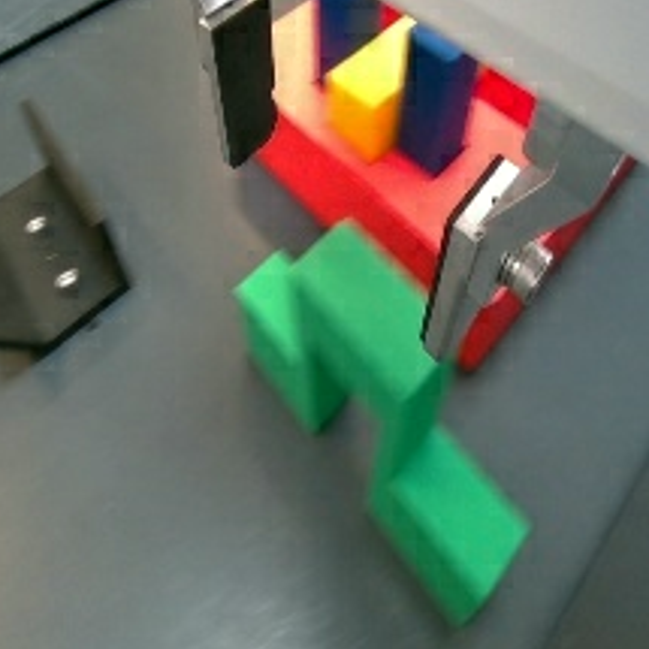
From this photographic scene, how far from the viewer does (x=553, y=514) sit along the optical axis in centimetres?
24.4

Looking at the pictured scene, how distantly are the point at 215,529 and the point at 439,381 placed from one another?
5.21 inches

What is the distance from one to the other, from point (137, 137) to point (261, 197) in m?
0.119

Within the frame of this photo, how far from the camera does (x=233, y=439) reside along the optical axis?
0.262m

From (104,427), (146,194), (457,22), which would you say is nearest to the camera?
(457,22)

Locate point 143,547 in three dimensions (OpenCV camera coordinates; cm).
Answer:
(-9.2, 8.5, 23.6)

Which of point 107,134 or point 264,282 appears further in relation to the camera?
point 107,134

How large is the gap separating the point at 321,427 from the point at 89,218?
0.166 m

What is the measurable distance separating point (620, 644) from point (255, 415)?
0.187m

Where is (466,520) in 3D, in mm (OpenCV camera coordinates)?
(59, 61, 197)

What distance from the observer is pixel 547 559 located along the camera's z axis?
234 millimetres

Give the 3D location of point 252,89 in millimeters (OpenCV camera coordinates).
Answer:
(-24, -58, 153)

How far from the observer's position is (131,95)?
0.402 m

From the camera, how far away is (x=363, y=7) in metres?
0.272

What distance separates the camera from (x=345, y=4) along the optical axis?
26.7cm

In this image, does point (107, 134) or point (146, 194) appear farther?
point (107, 134)

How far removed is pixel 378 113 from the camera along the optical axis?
26.3cm

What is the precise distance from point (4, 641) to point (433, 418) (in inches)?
8.46

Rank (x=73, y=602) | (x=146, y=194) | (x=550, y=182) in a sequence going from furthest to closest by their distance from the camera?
(x=146, y=194) → (x=73, y=602) → (x=550, y=182)

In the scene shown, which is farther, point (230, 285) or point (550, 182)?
point (230, 285)

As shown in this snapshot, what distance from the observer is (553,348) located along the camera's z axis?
0.288 m

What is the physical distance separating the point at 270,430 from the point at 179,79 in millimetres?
270

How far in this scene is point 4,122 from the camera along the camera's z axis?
0.389 meters
